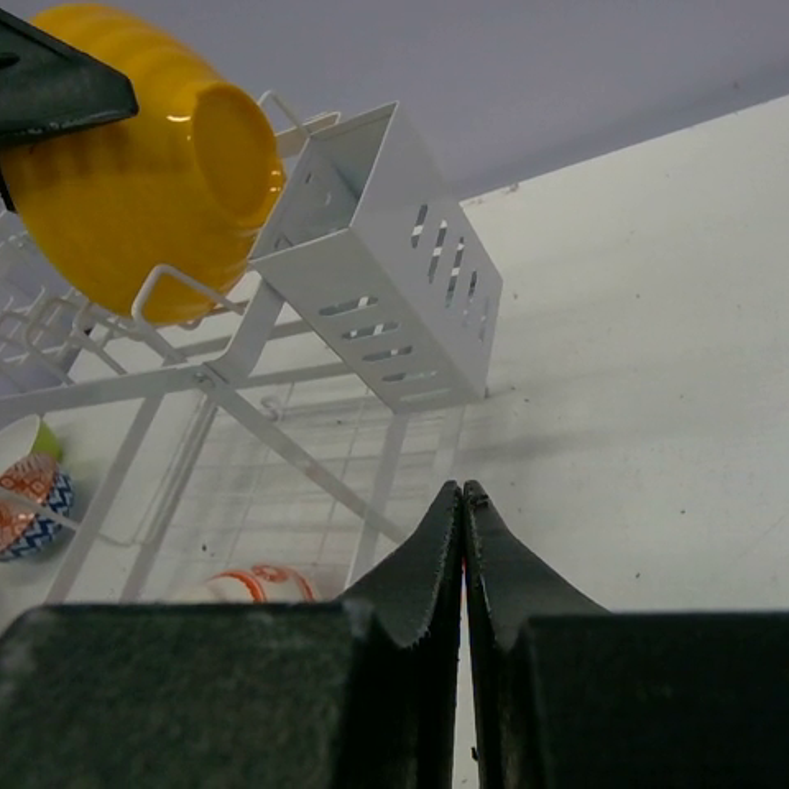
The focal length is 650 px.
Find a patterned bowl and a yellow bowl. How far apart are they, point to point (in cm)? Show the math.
Patterned bowl: pixel (5, 533), depth ≈ 62.7 cm
Yellow bowl: pixel (173, 184), depth ≈ 22.7 cm
Offset in the image plane ≈ 40.6 cm
Depth offset = 62.7 - 22.7 = 40.0 cm
Total distance = sqrt(offset in the image plane^2 + depth offset^2) = sqrt(40.6^2 + 40.0^2) = 57.0 cm
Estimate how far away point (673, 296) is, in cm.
47.5
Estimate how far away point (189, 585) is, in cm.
51.3
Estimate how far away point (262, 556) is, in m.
0.496
